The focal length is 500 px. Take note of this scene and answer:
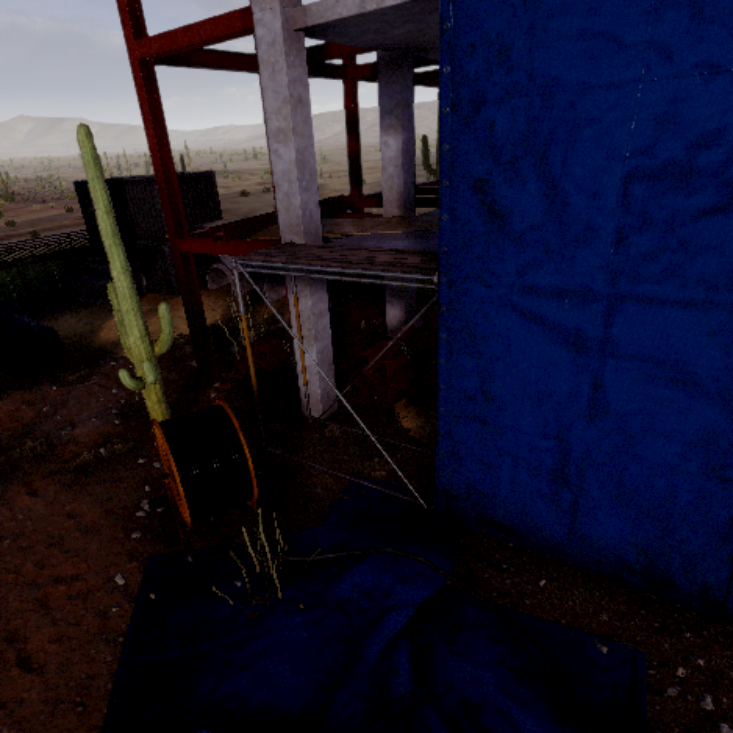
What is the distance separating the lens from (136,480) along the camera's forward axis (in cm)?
970

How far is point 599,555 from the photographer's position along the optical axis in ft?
22.8

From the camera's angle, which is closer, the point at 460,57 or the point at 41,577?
the point at 460,57

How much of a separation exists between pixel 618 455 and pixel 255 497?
5.18m

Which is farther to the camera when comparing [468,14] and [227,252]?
[227,252]

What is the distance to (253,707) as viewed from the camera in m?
5.41

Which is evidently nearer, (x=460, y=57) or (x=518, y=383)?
(x=460, y=57)

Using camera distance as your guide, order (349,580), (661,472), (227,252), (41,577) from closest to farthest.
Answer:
(661,472) → (349,580) → (41,577) → (227,252)

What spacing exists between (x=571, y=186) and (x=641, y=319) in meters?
1.62

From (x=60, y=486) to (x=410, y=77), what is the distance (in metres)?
11.9

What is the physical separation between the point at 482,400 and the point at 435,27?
286 inches

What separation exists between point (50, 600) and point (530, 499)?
7.19m

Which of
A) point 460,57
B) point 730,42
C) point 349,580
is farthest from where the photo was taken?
point 349,580

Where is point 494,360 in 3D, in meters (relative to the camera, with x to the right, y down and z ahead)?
(1.68, -0.06, 6.74)

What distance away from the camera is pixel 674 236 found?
523cm

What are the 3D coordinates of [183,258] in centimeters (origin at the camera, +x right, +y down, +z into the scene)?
(-468, -271, 1270)

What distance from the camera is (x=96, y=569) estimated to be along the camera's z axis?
7515mm

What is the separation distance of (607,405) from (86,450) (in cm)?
1020

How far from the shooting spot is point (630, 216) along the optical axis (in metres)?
5.37

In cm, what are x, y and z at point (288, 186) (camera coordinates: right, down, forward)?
(-152, -341, 975)

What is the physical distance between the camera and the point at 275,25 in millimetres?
8701

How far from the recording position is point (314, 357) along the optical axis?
11.0 meters

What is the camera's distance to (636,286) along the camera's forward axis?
5.55 m
